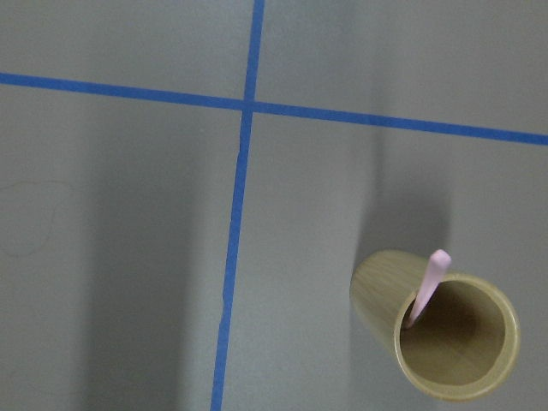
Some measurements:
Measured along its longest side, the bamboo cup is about 13.7 cm.
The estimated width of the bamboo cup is 7.4 cm.
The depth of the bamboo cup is 29.6 cm.
